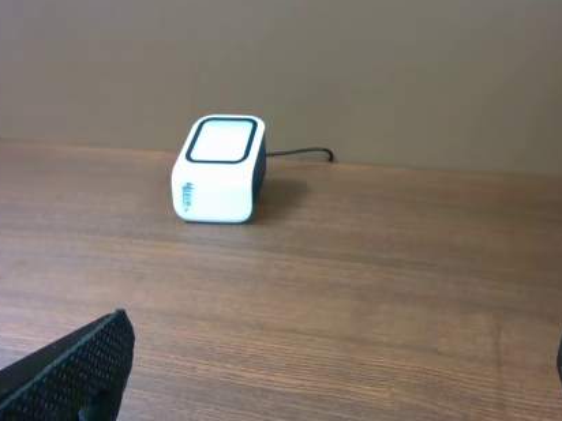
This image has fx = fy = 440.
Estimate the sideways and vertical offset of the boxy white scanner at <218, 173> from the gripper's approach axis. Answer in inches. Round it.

6 inches left, 5 inches down.

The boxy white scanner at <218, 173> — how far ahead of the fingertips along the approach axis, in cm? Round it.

36 centimetres.

